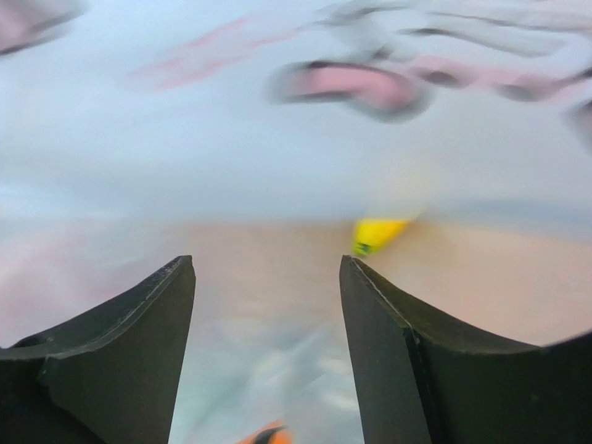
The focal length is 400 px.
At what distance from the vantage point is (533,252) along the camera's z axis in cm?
28.4

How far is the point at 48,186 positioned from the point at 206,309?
19.3 cm

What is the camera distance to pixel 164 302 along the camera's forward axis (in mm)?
105

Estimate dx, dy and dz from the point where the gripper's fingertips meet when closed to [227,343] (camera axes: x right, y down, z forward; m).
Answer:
(-0.041, 0.077, 0.153)

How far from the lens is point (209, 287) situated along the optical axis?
0.32m

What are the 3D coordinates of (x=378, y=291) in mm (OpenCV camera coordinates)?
(21, 18, 106)

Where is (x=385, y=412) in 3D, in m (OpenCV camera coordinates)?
(0.020, 0.043, 0.091)

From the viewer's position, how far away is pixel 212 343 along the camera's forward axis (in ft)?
0.99

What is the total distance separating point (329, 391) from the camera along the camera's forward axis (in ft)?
0.91

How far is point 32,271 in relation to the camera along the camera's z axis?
343mm

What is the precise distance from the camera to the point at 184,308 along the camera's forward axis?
0.13m

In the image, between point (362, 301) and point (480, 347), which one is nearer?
point (480, 347)

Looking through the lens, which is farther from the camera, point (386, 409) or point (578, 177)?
point (578, 177)

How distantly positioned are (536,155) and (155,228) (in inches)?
11.61

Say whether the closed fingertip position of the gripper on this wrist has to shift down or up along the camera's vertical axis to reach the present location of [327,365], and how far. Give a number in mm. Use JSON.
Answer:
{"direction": "down", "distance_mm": 86}

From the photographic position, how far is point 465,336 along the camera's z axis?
0.08 metres

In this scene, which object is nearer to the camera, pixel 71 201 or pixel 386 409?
pixel 386 409

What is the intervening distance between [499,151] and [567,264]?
88mm

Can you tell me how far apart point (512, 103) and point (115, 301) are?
30.0 centimetres

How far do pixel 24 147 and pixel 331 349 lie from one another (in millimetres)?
338

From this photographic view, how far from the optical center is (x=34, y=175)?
0.36 metres

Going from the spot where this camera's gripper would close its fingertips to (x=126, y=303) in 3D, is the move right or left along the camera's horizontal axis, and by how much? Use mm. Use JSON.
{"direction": "left", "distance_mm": 30}

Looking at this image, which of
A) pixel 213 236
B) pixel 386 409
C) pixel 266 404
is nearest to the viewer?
pixel 386 409

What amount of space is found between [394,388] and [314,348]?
0.711ft

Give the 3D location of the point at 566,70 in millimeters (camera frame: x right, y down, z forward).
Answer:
(189, -106, 290)

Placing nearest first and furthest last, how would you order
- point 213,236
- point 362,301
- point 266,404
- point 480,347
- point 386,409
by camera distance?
point 480,347 → point 386,409 → point 362,301 → point 266,404 → point 213,236

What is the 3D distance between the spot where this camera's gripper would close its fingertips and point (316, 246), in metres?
0.16
